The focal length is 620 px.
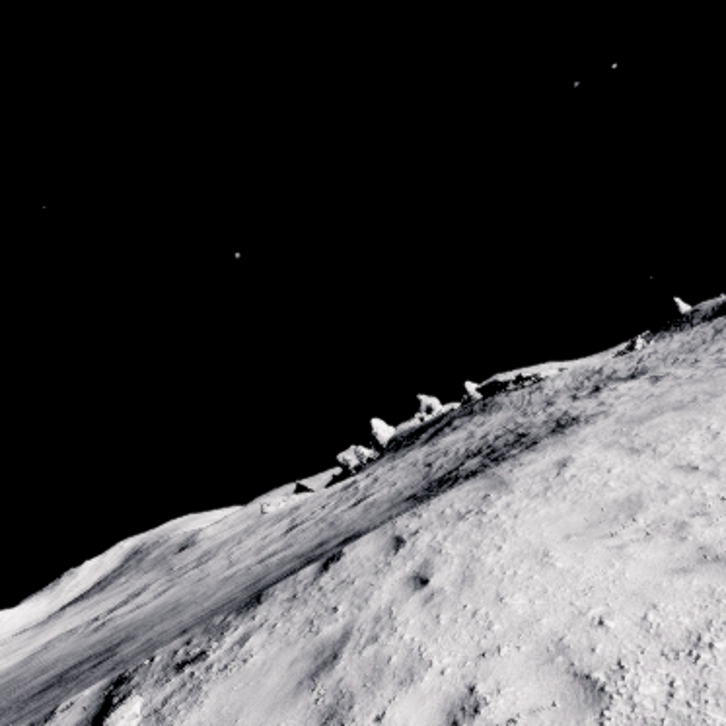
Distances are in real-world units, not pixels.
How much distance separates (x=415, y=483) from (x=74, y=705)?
42.9 feet

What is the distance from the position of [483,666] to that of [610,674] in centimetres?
113

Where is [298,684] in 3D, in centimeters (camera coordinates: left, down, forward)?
(65, 329, 599)

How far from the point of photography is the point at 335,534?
15468mm

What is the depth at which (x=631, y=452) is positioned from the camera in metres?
9.43

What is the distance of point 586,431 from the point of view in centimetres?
1243

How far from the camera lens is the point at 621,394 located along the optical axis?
1876cm

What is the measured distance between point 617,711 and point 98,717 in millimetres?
6066

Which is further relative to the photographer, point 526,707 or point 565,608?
point 565,608

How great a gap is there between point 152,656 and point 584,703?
19.8 ft

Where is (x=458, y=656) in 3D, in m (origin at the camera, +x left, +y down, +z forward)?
(-0.88, 2.74, 5.37)

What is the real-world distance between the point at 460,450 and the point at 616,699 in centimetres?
1859

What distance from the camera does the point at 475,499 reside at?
9.21m

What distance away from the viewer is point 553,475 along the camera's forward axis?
9.31 m

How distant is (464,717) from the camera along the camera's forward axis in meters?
4.59

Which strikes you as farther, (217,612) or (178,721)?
(217,612)

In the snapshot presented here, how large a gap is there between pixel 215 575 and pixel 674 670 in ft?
58.4

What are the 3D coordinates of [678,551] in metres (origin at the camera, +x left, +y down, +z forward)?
(-3.25, 1.97, 5.96)

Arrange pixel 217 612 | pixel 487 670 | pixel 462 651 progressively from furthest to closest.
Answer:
pixel 217 612
pixel 462 651
pixel 487 670

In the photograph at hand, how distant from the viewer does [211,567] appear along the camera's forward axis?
73.7ft

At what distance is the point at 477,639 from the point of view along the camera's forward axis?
5508 millimetres

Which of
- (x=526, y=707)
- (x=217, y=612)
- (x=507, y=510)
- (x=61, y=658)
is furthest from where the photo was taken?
(x=61, y=658)

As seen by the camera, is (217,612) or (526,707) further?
(217,612)
